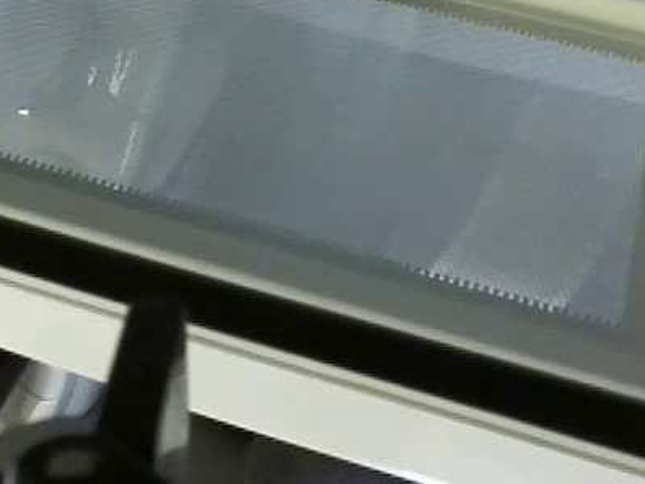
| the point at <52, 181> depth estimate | 0.396m. |
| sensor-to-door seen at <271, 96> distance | 0.454m. |
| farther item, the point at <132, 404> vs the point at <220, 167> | The point at <220, 167>. |
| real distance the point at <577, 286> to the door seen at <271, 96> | 0.138m. |
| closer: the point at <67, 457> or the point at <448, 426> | The point at <67, 457>. |
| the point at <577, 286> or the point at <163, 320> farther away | The point at <577, 286>. |
